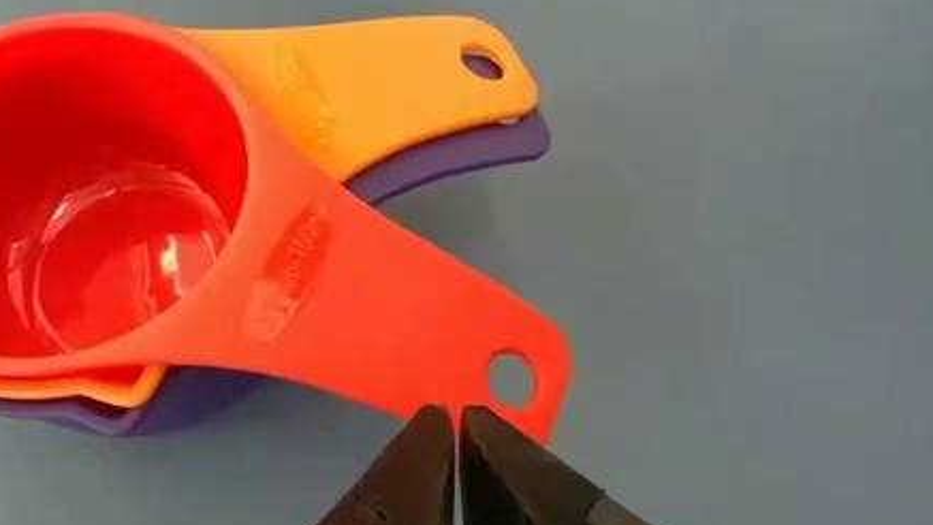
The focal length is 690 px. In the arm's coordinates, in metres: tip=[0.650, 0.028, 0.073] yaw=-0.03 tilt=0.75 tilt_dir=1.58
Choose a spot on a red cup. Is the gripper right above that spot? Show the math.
Red cup: at (112, 225)
Where the gripper would land: (444, 495)
Error right in the image ≈ -0.074 m
Error up in the image ≈ 0.053 m
Image right, in the arm's axes = (cos(yaw), sin(yaw)) = (cos(-0.03), sin(-0.03)) = (1.000, -0.030)
Image up, in the arm's axes = (-sin(yaw), cos(yaw)) = (0.030, 1.000)
Move = error right × image right + error up × image up = -0.074 × (1.000, -0.030) + 0.053 × (0.030, 1.000) = (-0.072, 0.055) m
New position = tip + move = (0.650, 0.028) + (-0.072, 0.055) = (0.578, 0.083) m
Length of the move = √((-0.072)² + 0.055²) = 0.091 m
Lined up (within 0.02 m)? 0.091 ≥ 0.02, so no
